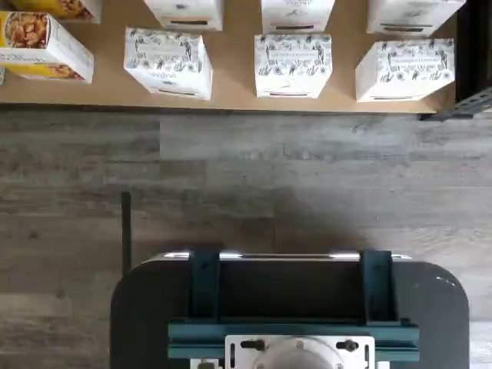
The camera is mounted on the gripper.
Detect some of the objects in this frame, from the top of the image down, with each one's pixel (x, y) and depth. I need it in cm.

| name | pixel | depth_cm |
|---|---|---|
| yellow cereal box | [33, 45] | 72.3 |
| white patterned box | [177, 64] | 73.5 |
| white patterned box | [295, 65] | 73.1 |
| white patterned box | [413, 70] | 72.2 |

